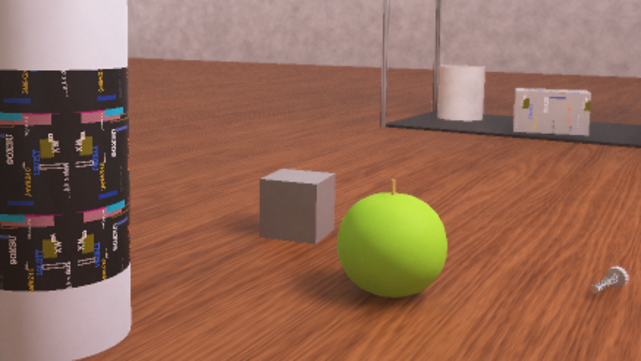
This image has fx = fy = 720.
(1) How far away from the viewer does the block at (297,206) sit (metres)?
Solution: 0.609 m
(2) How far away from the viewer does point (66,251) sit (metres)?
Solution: 0.375 m
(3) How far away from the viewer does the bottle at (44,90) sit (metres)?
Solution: 0.354 m
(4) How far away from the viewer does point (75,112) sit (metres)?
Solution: 0.363 m
